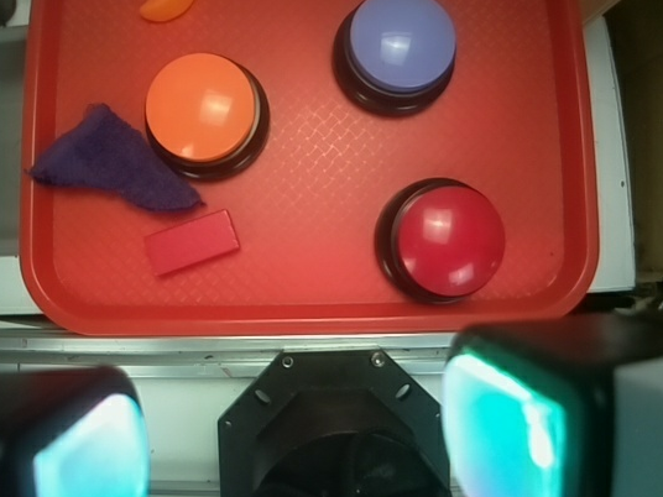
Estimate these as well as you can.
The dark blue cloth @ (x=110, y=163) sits 27.9 cm from the camera.
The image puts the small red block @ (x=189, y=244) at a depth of 28.4 cm.
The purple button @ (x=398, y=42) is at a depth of 27.3 cm.
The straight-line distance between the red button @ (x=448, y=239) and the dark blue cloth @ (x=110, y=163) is 24.0 cm.
